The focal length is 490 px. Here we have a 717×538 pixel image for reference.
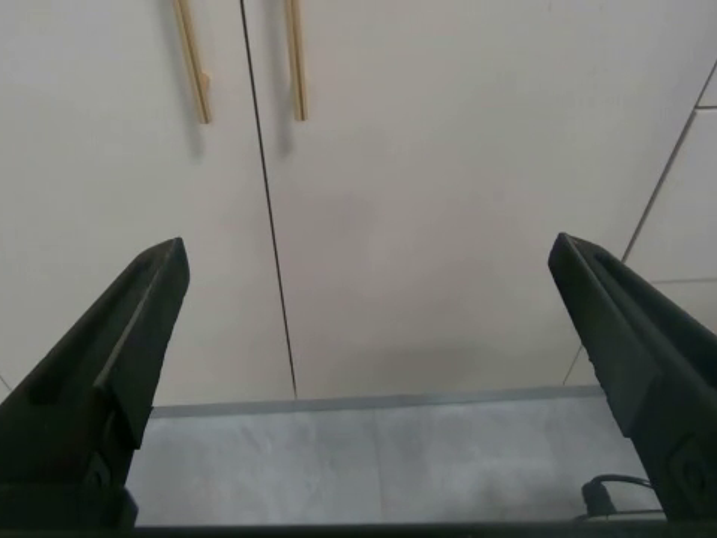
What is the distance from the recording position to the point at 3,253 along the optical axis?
0.480 m

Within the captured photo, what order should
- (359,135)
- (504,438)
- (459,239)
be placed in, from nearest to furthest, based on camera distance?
(359,135), (459,239), (504,438)

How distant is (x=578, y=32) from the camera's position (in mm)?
380

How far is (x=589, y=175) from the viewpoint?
18.40 inches

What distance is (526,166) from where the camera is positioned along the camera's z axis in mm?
455

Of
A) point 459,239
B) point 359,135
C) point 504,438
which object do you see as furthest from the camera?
point 504,438

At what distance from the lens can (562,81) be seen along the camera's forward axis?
1.326 ft

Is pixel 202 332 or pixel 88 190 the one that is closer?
pixel 88 190

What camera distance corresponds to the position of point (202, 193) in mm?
447

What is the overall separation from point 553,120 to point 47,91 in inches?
16.48

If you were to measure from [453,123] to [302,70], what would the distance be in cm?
13.4

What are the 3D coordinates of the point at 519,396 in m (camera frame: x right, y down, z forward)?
(0.258, 0.206, 0.796)

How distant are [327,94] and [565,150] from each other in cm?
22.0

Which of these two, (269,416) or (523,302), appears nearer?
(523,302)

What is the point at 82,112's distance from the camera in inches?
15.36

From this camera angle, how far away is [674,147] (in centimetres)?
45.4

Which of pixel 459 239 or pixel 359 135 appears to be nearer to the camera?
pixel 359 135

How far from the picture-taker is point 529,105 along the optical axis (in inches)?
16.34

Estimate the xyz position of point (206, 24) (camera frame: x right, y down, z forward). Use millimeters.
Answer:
(-111, -179, 352)

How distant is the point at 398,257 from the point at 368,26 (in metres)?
0.229

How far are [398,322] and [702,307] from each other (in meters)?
0.377

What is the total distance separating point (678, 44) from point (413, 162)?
0.224 meters

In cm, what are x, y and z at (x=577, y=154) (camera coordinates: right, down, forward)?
(19.8, -10.4, 45.1)
